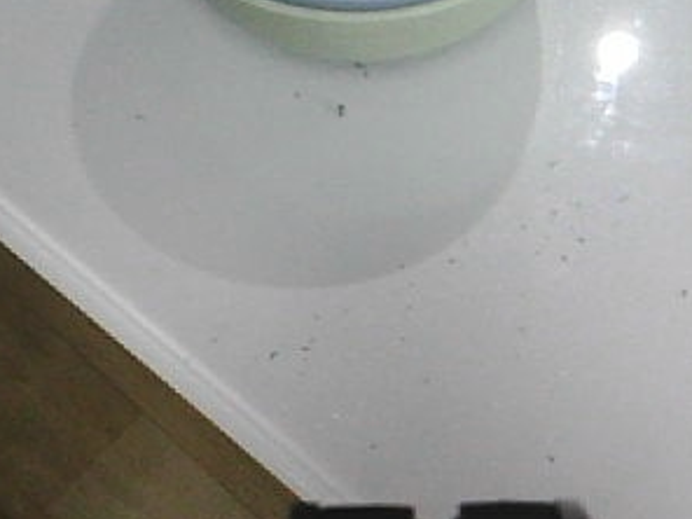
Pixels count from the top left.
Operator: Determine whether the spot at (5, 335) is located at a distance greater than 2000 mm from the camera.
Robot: No
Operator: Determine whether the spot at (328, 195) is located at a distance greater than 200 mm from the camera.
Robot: Yes
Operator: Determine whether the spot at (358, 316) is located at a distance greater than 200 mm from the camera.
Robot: Yes
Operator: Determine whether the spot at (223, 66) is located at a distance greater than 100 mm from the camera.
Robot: Yes
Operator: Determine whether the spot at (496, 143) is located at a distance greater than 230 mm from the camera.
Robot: Yes
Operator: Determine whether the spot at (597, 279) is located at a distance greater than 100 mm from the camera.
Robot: Yes
